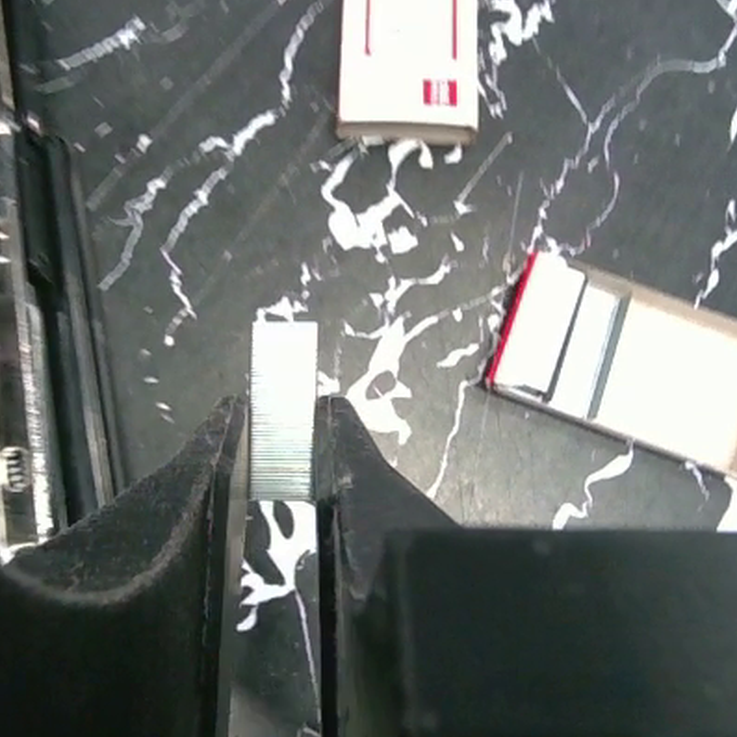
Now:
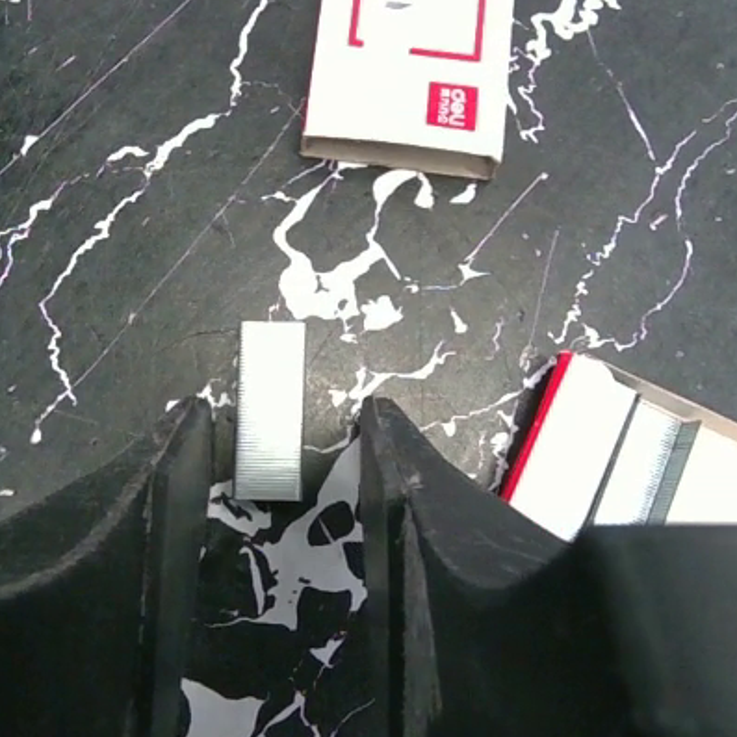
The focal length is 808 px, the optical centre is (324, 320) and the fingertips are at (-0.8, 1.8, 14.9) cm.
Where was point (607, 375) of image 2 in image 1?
[563, 267]
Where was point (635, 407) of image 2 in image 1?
[583, 291]
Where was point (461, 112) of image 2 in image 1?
[446, 96]
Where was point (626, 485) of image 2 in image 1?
[582, 347]
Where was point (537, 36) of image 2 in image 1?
[496, 42]
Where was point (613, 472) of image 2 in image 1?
[571, 338]
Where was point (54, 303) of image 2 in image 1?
[173, 250]
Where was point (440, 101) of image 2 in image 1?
[431, 90]
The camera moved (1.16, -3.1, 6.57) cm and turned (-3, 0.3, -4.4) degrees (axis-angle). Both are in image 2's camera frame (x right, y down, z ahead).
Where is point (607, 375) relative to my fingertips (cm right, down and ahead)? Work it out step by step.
Match in image 1: (563, 267)
Lens distortion: small
Corrected for the turn = (563, 267) rotated by (3, -0.3, 4.4) degrees = (564, 243)
Shift in y = 243 − 375 = -132 px
Pixels from centre = 243 − 320 = -77 px
Depth = (focal length × move down − pixels from centre × move ahead) ÷ shift = (808 × (-3.1) − (-77) × 6.57) ÷ (-132) = (-2504.8 − (-505.89)) ÷ (-132) = -1998.91 ÷ (-132) = 15.1 cm
Right of the camera = (x − centre x) × depth ÷ focal length = (607 − 324) × 15.1 ÷ 808 = 5.3 cm
Down from the camera = (y − centre y) × depth ÷ focal length = (375 − 320) × 15.1 ÷ 808 = 1.0 cm
From the fingertips = (right, down, depth) − fingertips = (5.3, 1.0, 15.1) − (-0.8, 1.8, 14.9) = (6.1, -0.8, 0.2) cm
Between the fingers? no
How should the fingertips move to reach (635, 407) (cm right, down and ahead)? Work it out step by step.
Match in image 1: (583, 291)
Lens distortion: small
Corrected for the turn = (583, 291) rotated by (3, -0.3, 4.4) degrees = (582, 268)
Shift in y = 268 − 407 = -139 px
Pixels from centre = 268 − 320 = -52 px
Depth = (focal length × move down − pixels from centre × move ahead) ÷ shift = (808 × (-3.1) − (-52) × 6.57) ÷ (-139) = (-2504.8 − (-341.64)) ÷ (-139) = -2163.16 ÷ (-139) = 15.6 cm
Right of the camera = (x − centre x) × depth ÷ focal length = (635 − 324) × 15.6 ÷ 808 = 6.0 cm
Down from the camera = (y − centre y) × depth ÷ focal length = (407 − 320) × 15.6 ÷ 808 = 1.7 cm
From the fingertips = (right, down, depth) − fingertips = (6.0, 1.7, 15.6) − (-0.8, 1.8, 14.9) = (6.8, -0.1, 0.7) cm
Between the fingers? no
